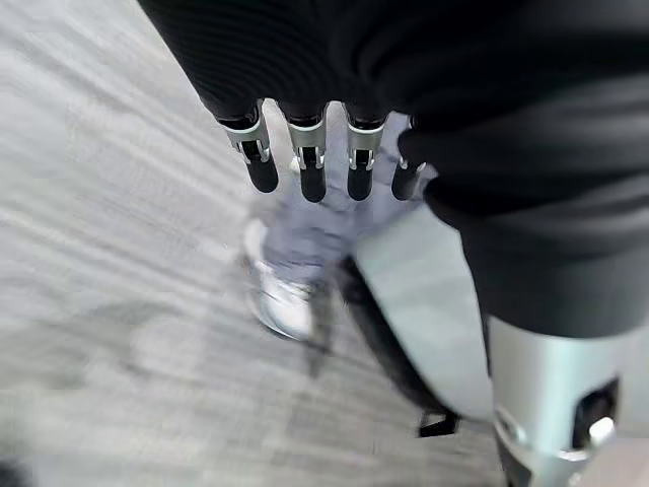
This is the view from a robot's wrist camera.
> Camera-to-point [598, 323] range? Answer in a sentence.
The z-distance from the camera to point [598, 323] is 2.5 inches.
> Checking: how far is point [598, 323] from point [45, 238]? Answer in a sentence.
The distance separating point [598, 323] and point [45, 238] is roughly 20.7 inches.
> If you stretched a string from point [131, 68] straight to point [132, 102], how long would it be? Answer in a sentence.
The direct distance between point [131, 68] and point [132, 102] works out to 2.6 inches.
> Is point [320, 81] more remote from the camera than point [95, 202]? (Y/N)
N
